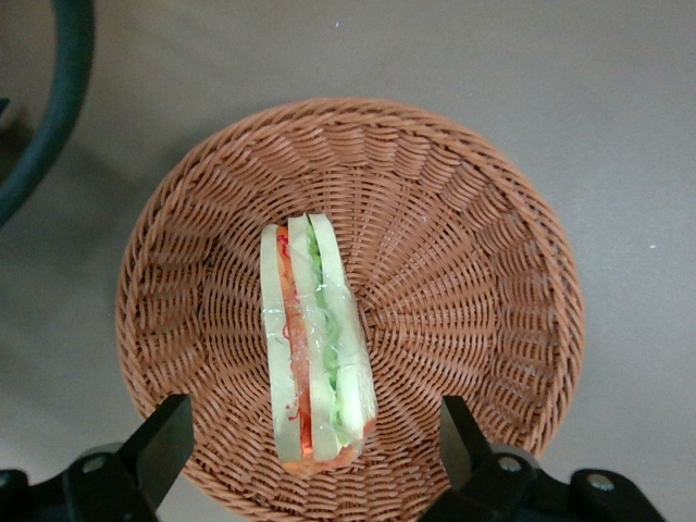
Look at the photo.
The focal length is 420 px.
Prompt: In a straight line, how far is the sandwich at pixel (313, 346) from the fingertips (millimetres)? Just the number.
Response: 63

